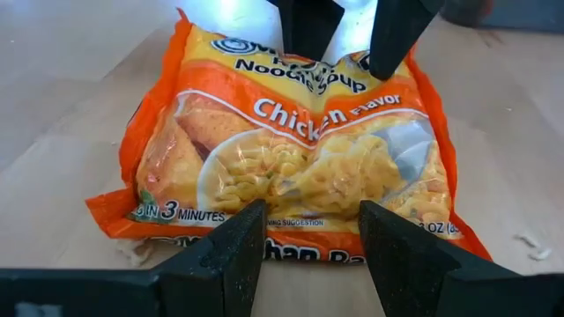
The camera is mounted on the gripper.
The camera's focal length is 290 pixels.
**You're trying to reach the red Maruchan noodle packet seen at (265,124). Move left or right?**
Left

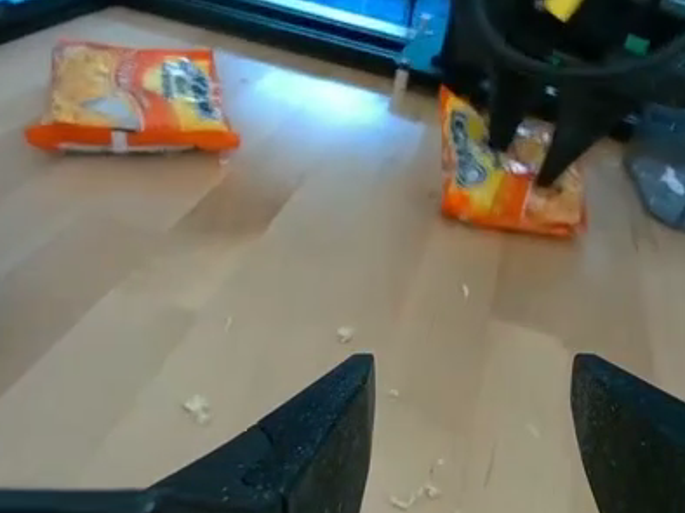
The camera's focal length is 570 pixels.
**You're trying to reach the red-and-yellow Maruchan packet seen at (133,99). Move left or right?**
Left

